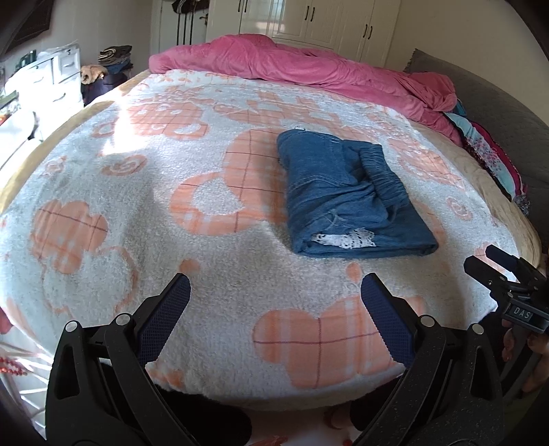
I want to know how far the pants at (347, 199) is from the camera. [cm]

18.1 cm

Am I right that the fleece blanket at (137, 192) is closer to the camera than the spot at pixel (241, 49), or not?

yes

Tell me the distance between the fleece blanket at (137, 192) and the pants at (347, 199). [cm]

22.5 cm

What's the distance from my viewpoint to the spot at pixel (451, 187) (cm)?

35.3 cm

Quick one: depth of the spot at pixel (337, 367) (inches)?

5.4 in

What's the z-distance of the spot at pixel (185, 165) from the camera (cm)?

25.3 cm

